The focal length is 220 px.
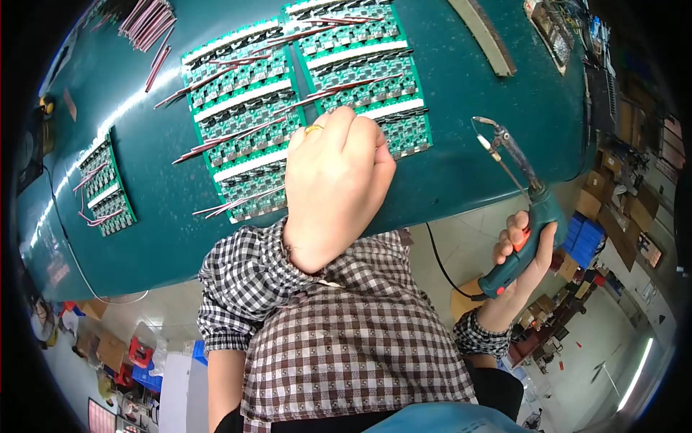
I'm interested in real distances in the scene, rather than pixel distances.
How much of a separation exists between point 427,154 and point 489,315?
262 mm

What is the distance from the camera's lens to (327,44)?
5.87 inches

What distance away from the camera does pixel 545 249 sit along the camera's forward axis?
0.18 m

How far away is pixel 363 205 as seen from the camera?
6.67 inches

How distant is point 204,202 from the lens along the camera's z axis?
0.643 ft

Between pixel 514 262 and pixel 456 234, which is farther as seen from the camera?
pixel 456 234

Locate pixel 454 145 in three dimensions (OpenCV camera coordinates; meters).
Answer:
(0.119, -0.088, 0.229)

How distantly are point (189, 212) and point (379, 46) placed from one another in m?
0.26

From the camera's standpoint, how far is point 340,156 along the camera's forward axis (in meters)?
0.15

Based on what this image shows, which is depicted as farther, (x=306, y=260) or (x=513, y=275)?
(x=513, y=275)

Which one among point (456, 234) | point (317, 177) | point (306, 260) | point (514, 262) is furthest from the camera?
point (456, 234)

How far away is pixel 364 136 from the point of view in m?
0.15

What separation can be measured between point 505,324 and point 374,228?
0.28m

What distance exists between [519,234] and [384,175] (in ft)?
0.55

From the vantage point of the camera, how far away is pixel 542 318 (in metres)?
2.37

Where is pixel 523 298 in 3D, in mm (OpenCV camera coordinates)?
(237, 109, 224)

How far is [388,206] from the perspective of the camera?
250mm

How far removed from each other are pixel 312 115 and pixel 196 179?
135mm

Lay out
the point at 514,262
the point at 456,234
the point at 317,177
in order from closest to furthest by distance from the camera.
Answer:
1. the point at 317,177
2. the point at 514,262
3. the point at 456,234

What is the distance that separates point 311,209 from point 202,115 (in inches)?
5.37

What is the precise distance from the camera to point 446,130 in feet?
0.71

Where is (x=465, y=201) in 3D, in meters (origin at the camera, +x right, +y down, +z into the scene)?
(0.153, -0.025, 0.273)
